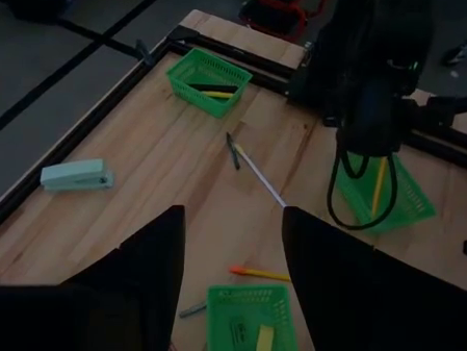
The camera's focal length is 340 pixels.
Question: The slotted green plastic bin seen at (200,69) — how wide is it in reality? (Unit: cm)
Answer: 15.8

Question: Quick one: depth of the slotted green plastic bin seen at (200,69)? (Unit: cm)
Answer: 77.0

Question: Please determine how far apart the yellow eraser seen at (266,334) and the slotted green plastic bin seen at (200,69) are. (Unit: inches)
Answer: 21.9

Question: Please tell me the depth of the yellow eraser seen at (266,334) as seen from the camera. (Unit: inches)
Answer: 18.9

